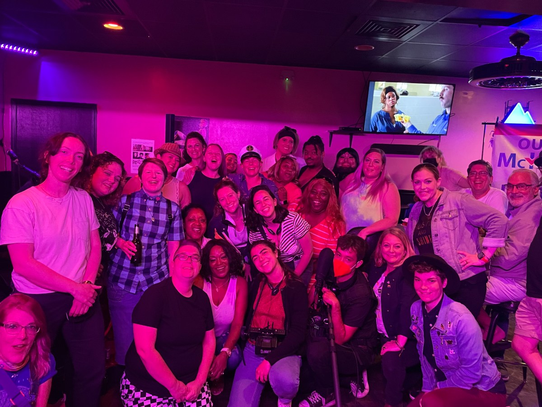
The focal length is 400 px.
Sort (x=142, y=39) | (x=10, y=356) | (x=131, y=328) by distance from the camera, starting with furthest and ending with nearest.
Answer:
(x=142, y=39), (x=131, y=328), (x=10, y=356)

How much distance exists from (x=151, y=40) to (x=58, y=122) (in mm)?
2054

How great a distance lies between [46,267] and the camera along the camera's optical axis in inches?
82.0

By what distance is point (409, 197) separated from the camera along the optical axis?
617 cm

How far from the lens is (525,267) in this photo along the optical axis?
10.2 feet

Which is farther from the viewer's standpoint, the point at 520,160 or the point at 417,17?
the point at 520,160

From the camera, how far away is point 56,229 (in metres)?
2.13

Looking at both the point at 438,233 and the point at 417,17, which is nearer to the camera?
the point at 438,233

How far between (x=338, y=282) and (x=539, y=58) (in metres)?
4.44

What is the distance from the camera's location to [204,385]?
8.22 ft

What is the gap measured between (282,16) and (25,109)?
14.0ft

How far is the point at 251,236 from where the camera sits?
3148mm

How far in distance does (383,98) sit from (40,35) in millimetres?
4761

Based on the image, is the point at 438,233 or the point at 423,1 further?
the point at 438,233

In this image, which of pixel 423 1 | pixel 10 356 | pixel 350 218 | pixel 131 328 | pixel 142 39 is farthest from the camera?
pixel 142 39

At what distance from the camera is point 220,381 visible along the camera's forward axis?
291 centimetres

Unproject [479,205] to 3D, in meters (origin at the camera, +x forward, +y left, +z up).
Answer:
(2.84, -1.49, -0.02)

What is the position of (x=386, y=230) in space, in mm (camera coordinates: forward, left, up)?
(3004, -876, -203)

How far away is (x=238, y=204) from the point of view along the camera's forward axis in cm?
326

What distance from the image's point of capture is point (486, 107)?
21.0 ft

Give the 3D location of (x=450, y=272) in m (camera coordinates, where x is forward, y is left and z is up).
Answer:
(2.54, -1.14, -0.44)

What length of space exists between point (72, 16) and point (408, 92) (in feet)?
14.7

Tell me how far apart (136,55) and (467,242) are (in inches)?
205
